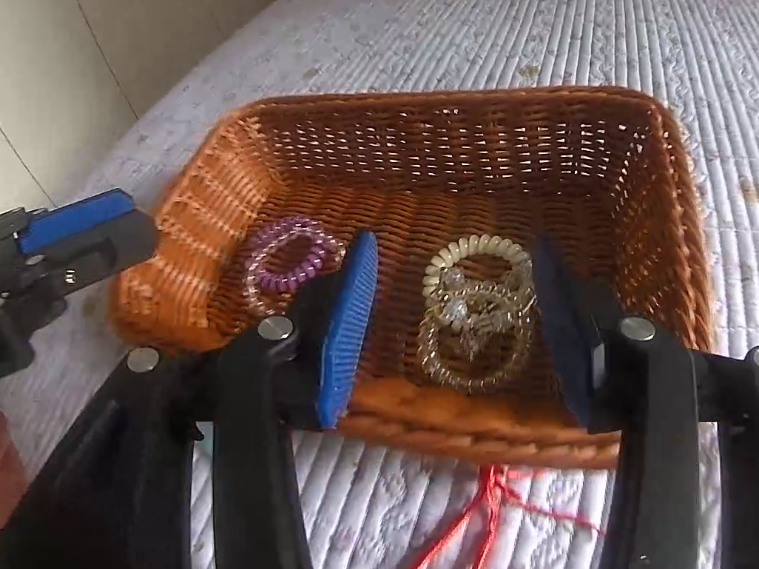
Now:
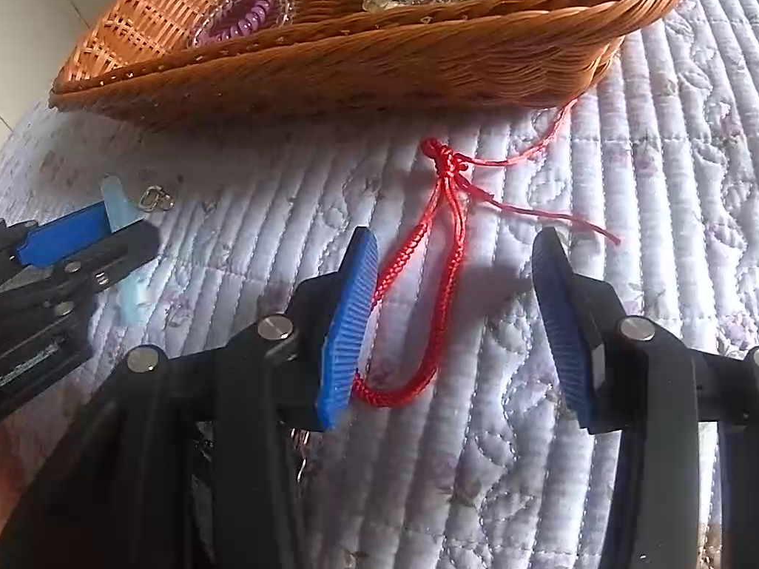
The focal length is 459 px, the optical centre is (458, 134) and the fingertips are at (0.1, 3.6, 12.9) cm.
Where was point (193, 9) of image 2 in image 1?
[241, 207]
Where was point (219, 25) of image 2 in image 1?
[274, 260]
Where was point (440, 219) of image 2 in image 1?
[479, 509]
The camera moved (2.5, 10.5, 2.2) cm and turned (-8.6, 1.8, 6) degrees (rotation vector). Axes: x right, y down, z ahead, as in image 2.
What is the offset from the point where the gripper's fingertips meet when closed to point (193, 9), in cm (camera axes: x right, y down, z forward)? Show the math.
In image 1: (241, 207)
Lens distortion: too large to triangulate
Estimated depth ~ 26.0 cm
Right of the camera ~ -17.6 cm
Down from the camera ~ -8.3 cm
From the fingertips = (right, down, depth) - fingertips = (-17.6, -8.3, 26.0) - (0.1, 3.6, 12.9) = (-17.7, -11.9, 13.1) cm
If I closed now, would that point be between the fingertips? no
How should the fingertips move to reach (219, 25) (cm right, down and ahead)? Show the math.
In image 1: (274, 260)
Lens distortion: too large to triangulate
Estimated depth ~ 21.8 cm
Right of the camera ~ -12.9 cm
Down from the camera ~ -5.8 cm
From the fingertips = (right, down, depth) - fingertips = (-12.9, -5.8, 21.8) - (0.1, 3.6, 12.9) = (-13.0, -9.4, 8.9) cm
If I closed now, would that point be between the fingertips? no
